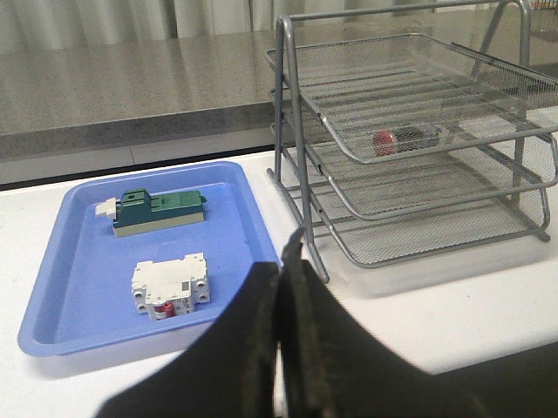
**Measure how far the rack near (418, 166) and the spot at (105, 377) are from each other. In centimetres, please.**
51.1

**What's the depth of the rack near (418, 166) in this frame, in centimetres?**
67.0

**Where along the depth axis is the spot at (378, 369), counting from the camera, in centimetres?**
6.7

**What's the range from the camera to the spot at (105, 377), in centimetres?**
39.6

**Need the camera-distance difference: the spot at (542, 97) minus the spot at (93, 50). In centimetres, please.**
-67.9

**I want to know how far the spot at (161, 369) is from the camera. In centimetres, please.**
6.9

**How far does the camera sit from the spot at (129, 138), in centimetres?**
71.8

